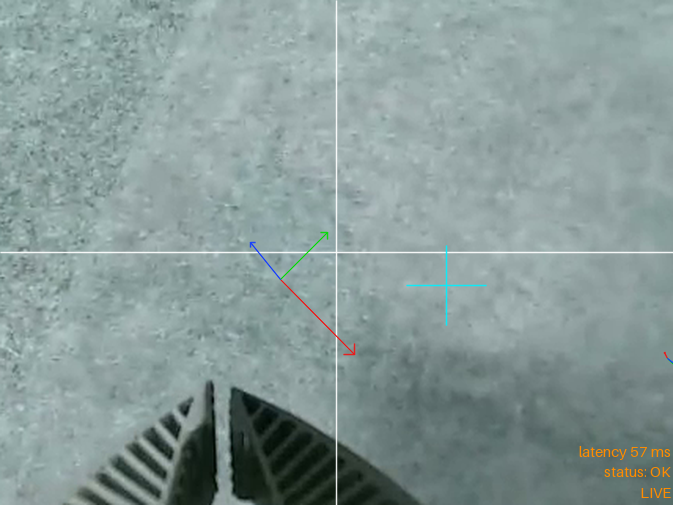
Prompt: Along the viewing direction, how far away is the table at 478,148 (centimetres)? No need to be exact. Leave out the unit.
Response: 20

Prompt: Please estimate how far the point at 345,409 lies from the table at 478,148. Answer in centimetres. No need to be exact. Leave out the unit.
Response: 8

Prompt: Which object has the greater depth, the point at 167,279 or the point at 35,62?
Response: point at 35,62

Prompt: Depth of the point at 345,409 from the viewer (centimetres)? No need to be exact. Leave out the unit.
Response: 18

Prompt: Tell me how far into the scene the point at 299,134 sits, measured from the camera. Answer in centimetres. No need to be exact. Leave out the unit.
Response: 21

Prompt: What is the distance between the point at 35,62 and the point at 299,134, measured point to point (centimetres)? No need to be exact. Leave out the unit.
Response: 10

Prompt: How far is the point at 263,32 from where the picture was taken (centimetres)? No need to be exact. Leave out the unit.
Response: 23

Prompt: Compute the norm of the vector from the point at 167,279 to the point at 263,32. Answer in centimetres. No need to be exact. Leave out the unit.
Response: 8

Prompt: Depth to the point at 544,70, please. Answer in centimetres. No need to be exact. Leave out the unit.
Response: 21

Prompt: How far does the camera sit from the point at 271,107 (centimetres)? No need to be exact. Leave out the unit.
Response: 22

